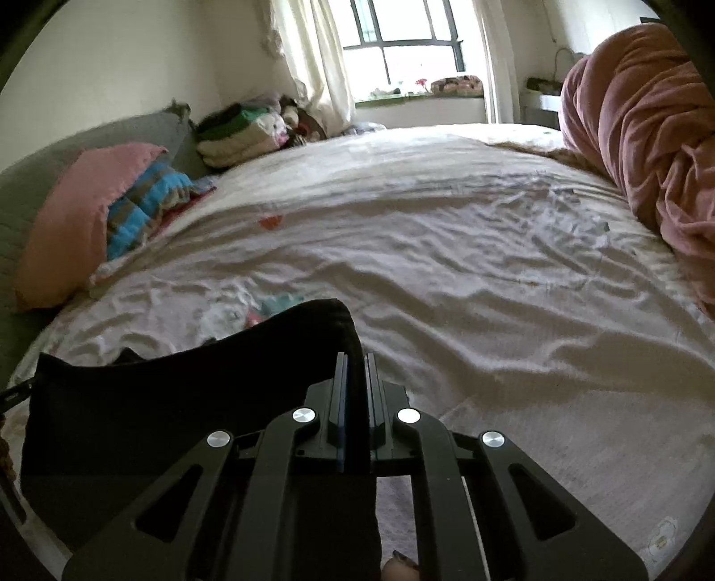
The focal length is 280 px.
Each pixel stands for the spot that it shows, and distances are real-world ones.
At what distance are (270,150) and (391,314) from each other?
157.3 centimetres

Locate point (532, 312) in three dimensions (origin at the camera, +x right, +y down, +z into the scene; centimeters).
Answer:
(14.2, 1.5, 18.6)

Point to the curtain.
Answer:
[312,58]

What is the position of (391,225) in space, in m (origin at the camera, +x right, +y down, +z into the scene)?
(0.047, -0.088, 0.347)

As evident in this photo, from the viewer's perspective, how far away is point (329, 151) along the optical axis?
1.03m

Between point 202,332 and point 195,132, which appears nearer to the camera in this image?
point 202,332

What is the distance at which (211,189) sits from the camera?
92.6cm

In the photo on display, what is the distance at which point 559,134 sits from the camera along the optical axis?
88.7 centimetres

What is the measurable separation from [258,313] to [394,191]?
0.949 ft

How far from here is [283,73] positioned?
180.8cm

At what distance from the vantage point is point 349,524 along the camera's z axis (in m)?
0.08

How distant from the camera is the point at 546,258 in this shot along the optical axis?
0.782 feet

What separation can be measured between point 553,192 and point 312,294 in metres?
0.41

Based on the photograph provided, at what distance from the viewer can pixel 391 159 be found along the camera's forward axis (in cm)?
70.8

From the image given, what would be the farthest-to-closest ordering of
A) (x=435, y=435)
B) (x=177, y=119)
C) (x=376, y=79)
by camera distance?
(x=376, y=79) > (x=177, y=119) > (x=435, y=435)

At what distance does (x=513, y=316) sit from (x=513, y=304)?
1.3 centimetres

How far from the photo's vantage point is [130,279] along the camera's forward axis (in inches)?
16.67

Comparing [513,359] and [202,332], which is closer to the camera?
[513,359]
